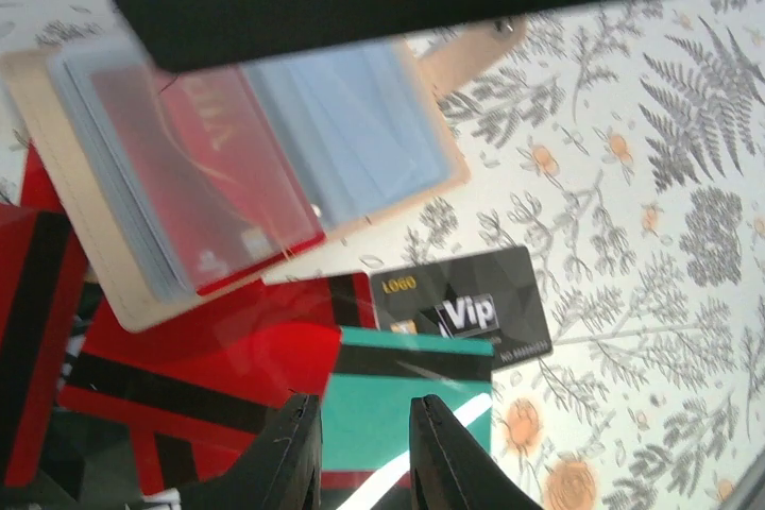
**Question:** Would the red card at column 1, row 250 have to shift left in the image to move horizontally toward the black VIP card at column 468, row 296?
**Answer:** No.

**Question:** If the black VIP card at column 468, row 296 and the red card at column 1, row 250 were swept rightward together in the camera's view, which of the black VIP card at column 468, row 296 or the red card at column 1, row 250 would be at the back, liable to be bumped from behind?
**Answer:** The red card.

